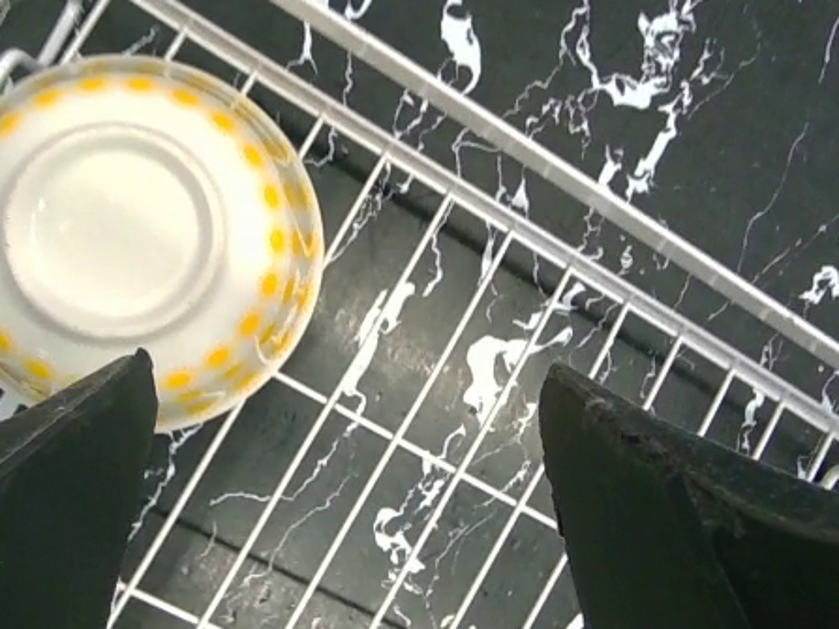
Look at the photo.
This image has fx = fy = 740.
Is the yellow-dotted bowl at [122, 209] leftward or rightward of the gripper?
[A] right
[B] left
B
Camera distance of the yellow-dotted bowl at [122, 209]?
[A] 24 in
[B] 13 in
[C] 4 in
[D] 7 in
D
